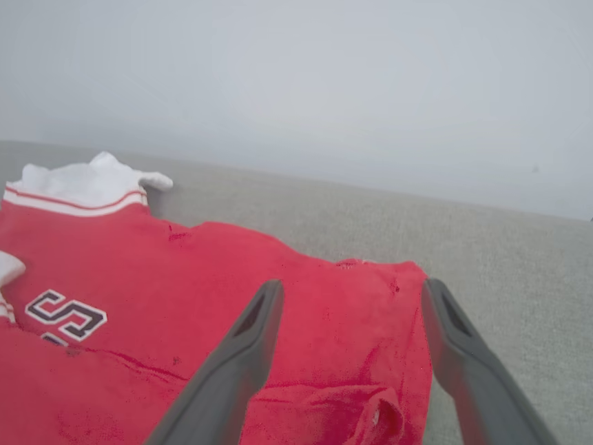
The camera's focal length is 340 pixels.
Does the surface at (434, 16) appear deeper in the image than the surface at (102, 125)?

No.

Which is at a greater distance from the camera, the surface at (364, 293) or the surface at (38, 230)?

The surface at (38, 230).

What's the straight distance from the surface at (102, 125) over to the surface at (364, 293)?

23.3 inches.

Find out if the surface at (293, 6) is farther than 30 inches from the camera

No.

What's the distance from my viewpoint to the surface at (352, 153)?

19.6 inches.

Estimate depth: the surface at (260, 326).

3.4 inches.

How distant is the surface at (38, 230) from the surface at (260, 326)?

12.8 inches.

